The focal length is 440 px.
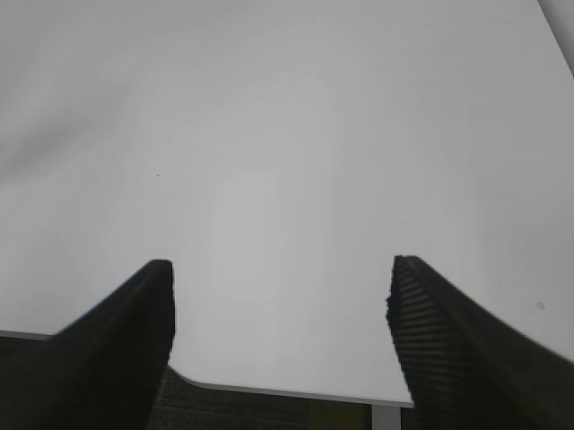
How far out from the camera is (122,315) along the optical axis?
0.088m

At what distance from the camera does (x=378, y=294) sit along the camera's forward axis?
0.373 meters

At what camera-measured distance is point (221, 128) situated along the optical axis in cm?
47.8

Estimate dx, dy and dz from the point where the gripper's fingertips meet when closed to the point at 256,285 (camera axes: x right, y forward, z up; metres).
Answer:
(-0.026, 0.254, -0.048)

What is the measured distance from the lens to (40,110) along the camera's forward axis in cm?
48.3

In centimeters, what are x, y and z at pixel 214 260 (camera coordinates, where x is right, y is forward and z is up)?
(-6.5, 38.7, -5.4)

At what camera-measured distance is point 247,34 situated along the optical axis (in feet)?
1.890

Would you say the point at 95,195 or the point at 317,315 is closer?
the point at 317,315

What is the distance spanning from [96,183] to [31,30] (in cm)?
27.6

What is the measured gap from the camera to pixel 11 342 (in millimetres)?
353

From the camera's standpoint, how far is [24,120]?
18.65 inches

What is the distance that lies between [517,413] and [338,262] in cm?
33.0

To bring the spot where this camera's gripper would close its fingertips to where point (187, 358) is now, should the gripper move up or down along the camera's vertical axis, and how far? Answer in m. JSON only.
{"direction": "down", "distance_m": 0.097}

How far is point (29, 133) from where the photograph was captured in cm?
46.3

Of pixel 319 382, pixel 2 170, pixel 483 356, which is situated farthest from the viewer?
pixel 2 170

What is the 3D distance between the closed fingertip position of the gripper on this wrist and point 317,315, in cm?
25.1

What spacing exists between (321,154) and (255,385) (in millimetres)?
236

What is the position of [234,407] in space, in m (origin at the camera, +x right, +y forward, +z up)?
(-0.122, 0.991, -0.467)

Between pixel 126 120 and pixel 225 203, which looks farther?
pixel 126 120

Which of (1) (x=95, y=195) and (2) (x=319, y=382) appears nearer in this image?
(2) (x=319, y=382)

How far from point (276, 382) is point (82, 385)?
0.284 meters

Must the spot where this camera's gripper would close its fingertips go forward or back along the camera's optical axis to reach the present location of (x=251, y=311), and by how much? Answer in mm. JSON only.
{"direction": "forward", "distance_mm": 240}

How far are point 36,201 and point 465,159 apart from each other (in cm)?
42.7

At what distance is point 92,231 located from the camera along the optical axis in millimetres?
399

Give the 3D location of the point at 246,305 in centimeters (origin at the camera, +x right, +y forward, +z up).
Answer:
(-3.5, 36.4, -8.9)

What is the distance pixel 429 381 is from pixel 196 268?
307mm

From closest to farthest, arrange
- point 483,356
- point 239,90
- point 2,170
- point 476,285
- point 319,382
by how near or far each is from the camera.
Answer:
point 483,356 < point 319,382 < point 476,285 < point 2,170 < point 239,90
